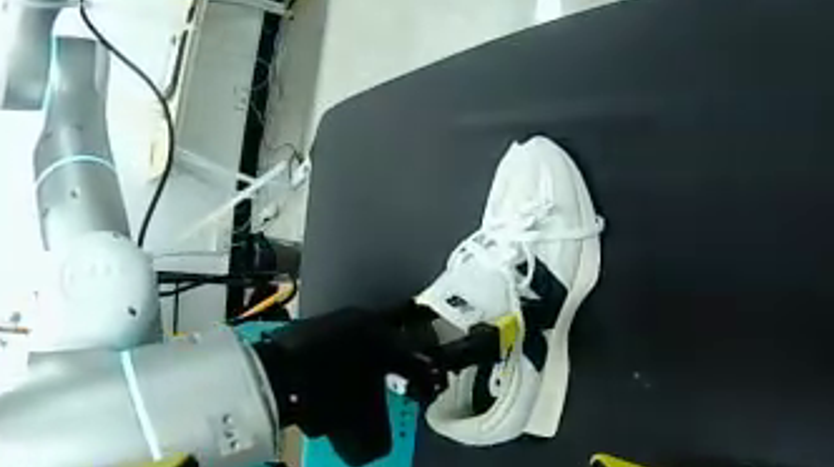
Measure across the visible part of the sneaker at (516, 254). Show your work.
Real size ≈ 27.7 cm
Edges: (466, 442), (547, 141)
Size in the image = √((547 − 466)² + (442 − 141)²) = 312 px
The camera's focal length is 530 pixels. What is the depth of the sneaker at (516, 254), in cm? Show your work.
Depth = focal length × real size / size in the image = 530 × 27.7 / 312 = 47.1 cm
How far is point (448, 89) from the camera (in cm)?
64.5
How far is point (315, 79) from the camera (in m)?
2.823
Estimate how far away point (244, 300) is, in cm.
341.9
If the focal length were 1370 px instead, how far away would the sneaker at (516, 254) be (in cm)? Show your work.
Depth = focal length × real size / size in the image = 1370 × 27.7 / 312 = 121.6 cm
